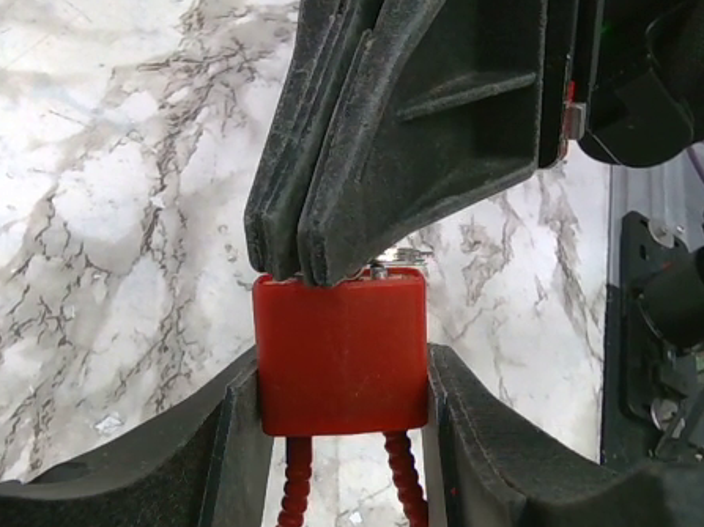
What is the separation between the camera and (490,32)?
14.5 cm

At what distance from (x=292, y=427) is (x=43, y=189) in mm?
250

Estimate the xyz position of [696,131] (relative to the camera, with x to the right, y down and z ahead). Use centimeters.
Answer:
(14.4, -5.5, 25.2)

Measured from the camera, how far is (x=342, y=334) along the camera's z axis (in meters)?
0.116

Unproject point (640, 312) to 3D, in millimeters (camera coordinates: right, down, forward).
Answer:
(219, 37, 457)

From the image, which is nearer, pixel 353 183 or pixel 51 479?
pixel 51 479

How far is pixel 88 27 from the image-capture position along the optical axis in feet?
1.226

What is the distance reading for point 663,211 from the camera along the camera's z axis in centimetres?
56.1

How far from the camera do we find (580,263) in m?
0.471

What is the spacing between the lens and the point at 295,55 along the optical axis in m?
0.121

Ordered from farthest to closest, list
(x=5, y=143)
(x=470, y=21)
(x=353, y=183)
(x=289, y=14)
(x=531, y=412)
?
(x=289, y=14), (x=531, y=412), (x=5, y=143), (x=470, y=21), (x=353, y=183)

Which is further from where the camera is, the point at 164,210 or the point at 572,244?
the point at 572,244

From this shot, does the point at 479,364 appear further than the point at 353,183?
Yes

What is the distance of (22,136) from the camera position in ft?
1.054

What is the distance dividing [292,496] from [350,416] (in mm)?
22

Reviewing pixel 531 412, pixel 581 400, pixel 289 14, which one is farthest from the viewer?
pixel 289 14

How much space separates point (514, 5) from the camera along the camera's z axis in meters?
0.141

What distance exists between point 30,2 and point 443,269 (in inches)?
11.48

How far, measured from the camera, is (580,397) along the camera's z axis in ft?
1.319

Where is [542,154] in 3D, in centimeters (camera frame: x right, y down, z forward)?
(4.9, -2.8, 15.6)

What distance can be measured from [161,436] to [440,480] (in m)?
0.046

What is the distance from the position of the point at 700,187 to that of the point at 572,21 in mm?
562

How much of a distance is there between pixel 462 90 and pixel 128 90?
0.929 ft
